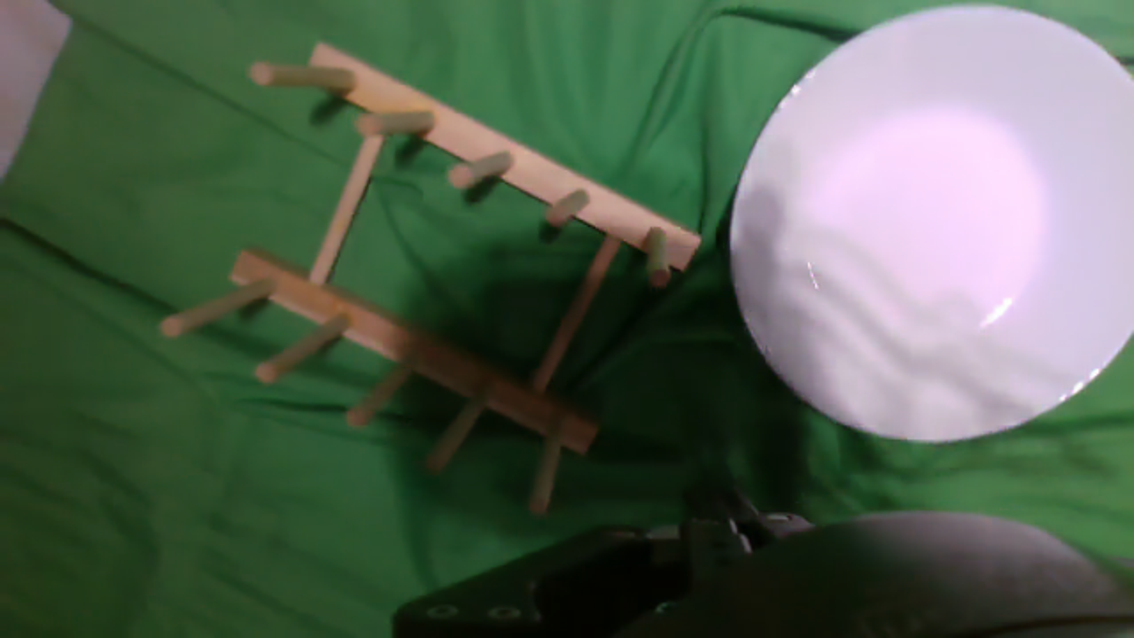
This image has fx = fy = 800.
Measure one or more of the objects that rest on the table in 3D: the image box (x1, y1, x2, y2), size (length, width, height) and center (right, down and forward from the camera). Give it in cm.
- wooden dish rack: [161, 44, 700, 514], [21.3, 16.7, 8.9], [-6.7, -1.2, 38.8] cm

